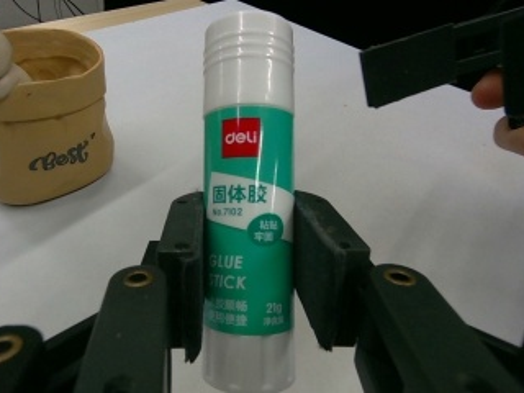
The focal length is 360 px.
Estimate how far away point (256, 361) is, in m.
0.080
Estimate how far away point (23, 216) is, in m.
0.207
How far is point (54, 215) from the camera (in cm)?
21.2
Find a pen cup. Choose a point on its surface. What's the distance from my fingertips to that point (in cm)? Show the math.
Where the fingertips would meet: pixel (247, 220), depth ≈ 11.4 cm
Pen cup: pixel (40, 140), depth ≈ 18.5 cm
Ahead = object depth - fingertip depth = 18.5 - 11.4 = 7.1 cm
Right of the fingertips ≈ -10.2 cm
Down from the fingertips ≈ -3.7 cm
Total distance = sqrt(ahead^2 + right^2 + down^2) = sqrt(7.1^2 + (-10.2)^2 + (-3.7)^2) = 13.0 cm
